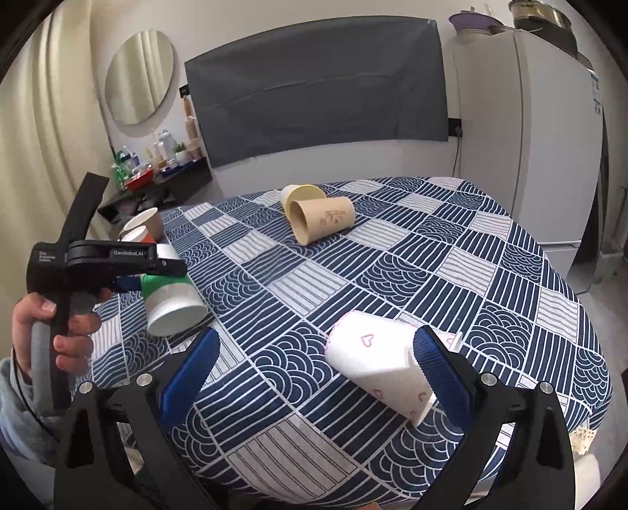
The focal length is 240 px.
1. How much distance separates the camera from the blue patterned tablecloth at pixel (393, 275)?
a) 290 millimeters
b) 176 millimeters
a)
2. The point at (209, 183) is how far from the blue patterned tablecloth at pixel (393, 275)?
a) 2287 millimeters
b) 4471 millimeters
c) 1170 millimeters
c)
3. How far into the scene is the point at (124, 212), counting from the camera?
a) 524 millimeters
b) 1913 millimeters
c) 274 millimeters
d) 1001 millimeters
d)
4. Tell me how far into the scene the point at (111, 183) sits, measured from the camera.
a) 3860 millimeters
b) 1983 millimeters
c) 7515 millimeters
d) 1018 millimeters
d)
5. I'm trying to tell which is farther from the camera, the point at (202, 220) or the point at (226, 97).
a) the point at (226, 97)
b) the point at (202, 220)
a)
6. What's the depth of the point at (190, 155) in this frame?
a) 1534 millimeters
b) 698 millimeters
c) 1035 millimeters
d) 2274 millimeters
c)
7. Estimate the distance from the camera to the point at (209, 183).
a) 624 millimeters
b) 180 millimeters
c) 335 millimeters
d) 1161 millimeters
d)
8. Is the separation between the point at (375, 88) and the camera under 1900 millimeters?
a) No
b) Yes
b)
